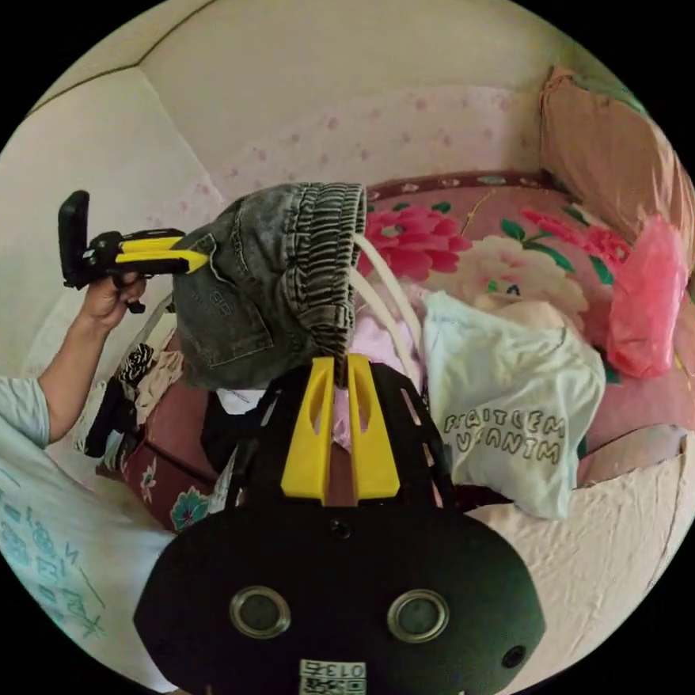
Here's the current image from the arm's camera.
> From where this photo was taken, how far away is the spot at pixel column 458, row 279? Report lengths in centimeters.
It's 55.1 centimeters away.
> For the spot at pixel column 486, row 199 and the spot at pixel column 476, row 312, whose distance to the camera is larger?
I'd go with the spot at pixel column 486, row 199.
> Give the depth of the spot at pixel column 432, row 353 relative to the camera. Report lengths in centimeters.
Roughly 28.5 centimeters.
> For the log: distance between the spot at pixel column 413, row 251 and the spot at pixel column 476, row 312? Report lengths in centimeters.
I'd say 45.2 centimeters.
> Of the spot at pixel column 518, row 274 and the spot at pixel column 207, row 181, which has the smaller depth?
The spot at pixel column 518, row 274 sits closer.
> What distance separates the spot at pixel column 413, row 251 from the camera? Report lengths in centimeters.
Maybe 66.7 centimeters.
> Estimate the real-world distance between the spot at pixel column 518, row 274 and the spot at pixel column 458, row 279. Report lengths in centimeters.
Around 18.3 centimeters, point to point.
